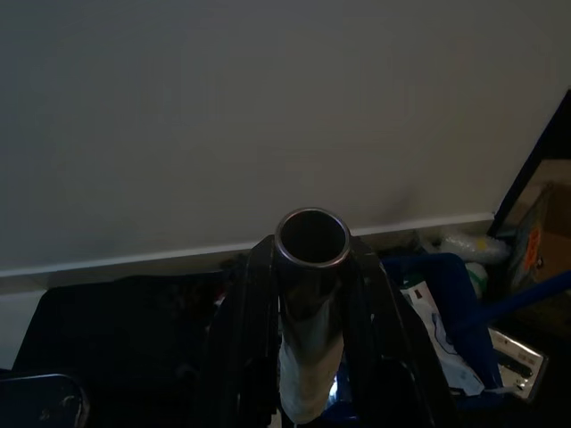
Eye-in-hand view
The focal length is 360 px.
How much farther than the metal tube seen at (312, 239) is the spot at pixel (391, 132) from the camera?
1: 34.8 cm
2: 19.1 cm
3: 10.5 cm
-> 1
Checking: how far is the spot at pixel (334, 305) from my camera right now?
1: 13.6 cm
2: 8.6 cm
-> 2
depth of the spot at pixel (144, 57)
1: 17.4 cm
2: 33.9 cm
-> 2
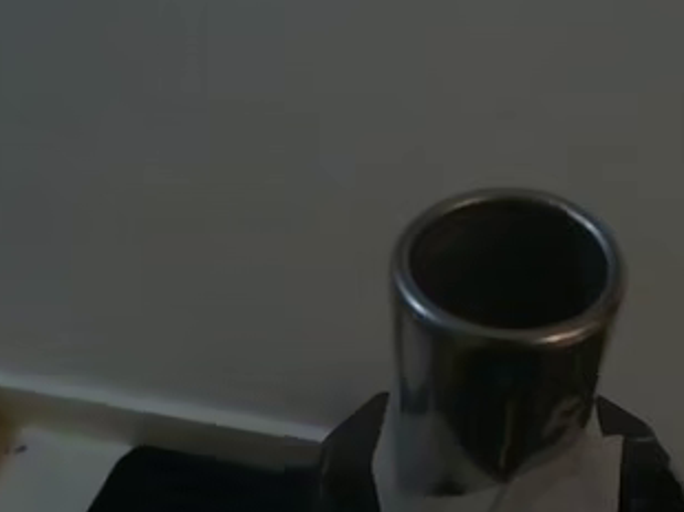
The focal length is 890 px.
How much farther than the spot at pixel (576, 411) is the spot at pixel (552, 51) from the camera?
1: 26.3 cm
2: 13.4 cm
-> 1
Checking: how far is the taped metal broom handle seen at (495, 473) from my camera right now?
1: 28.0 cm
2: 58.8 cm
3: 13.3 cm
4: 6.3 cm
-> 4
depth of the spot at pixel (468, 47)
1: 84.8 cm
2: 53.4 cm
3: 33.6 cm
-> 3
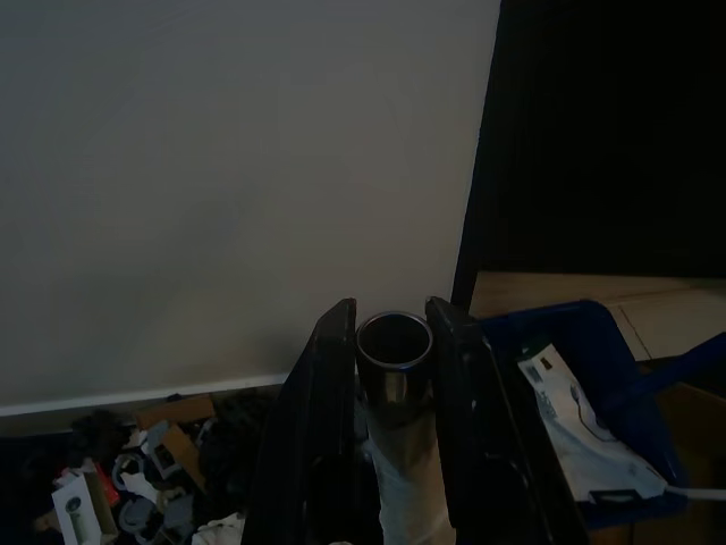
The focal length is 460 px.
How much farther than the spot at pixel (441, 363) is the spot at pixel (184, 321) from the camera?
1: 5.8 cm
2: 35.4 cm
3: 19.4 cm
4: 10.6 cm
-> 2
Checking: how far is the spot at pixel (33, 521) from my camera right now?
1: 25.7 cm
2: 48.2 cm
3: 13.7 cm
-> 2
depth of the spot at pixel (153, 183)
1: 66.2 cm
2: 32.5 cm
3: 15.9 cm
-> 2
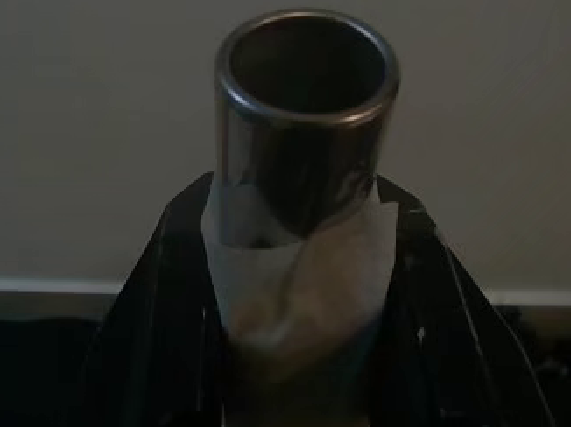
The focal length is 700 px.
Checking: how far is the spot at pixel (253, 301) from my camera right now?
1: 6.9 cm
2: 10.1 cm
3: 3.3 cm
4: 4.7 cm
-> 1
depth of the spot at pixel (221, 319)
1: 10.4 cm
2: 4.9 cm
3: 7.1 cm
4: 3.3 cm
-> 3
